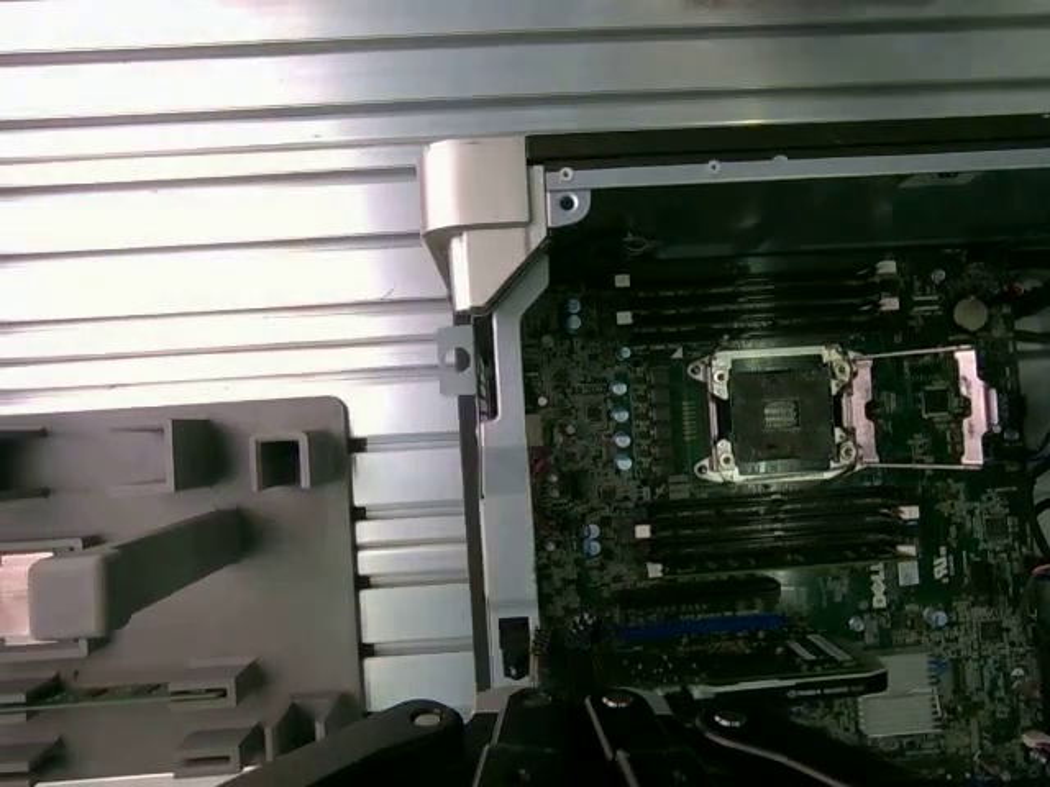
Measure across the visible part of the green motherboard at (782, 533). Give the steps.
Physical size ~ 23.4 cm
Opposite edges: (782, 258), (782, 704)
Size in the image = 704 - 258 = 446 px
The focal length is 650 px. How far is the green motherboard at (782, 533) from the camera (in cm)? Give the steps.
Depth = focal length * physical size / size in the image = 650 * 23.4 / 446 = 34.1 cm
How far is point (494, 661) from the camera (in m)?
0.212
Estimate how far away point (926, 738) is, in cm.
36.4
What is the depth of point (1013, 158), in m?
0.220
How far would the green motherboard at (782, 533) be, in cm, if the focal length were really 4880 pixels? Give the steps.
Depth = focal length * physical size / size in the image = 4880 * 23.4 / 446 = 256.0 cm
